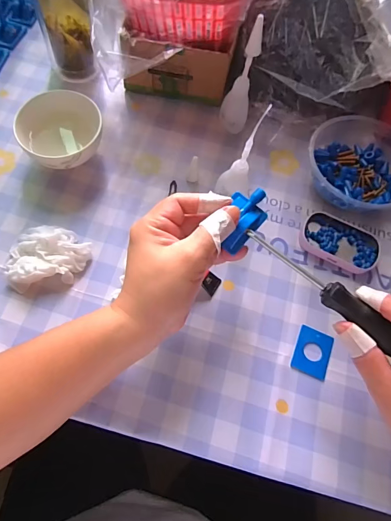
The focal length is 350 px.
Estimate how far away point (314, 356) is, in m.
0.324
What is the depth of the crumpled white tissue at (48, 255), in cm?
34.3
